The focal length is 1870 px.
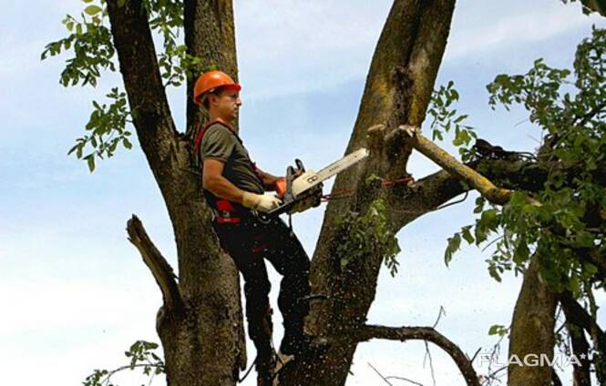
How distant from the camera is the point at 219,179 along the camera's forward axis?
9511 millimetres

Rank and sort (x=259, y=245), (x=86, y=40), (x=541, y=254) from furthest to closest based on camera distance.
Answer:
1. (x=86, y=40)
2. (x=259, y=245)
3. (x=541, y=254)

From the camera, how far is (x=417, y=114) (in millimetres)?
11582

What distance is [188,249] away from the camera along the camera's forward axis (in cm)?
1080

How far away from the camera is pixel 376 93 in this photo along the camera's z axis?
11574mm

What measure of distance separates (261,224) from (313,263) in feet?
3.64

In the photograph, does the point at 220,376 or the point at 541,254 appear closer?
the point at 541,254

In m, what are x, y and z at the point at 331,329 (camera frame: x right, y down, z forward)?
(0.16, 0.77, 10.62)

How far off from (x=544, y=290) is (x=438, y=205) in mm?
1400

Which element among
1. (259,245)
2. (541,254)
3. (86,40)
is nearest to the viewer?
(541,254)

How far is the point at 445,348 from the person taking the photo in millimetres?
11826

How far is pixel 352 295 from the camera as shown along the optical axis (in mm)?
10718

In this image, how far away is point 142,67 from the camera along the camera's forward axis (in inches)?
422

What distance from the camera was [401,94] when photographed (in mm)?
11513

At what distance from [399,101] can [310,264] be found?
4.88 ft

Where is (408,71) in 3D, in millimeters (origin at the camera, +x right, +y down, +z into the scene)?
(655, -754, 11597)

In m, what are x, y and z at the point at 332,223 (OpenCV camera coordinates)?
(0.17, 0.18, 10.94)

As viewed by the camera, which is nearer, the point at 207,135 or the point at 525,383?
the point at 207,135

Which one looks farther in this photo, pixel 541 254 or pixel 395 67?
pixel 395 67

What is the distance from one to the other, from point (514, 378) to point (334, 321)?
2.26m

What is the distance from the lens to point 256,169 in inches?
407

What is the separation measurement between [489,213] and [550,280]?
424mm

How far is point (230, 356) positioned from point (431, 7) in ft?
9.05
